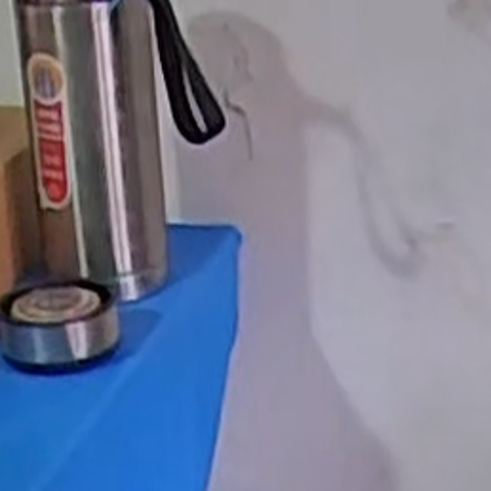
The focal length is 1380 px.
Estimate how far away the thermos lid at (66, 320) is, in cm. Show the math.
Endpoints: (0, 327), (121, 327)
True size ≈ 6.9 cm
Size in pixels = 121 − 0 = 121 px
Depth = focal length × true size / size in pixels = 1380 × 6.9 / 121 = 78.7 cm
